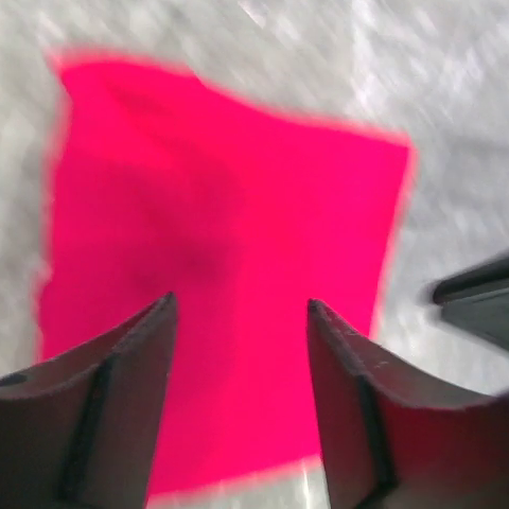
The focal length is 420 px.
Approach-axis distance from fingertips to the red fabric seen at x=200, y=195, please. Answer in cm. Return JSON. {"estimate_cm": 10.2}
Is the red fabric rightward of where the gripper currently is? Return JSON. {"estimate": false}
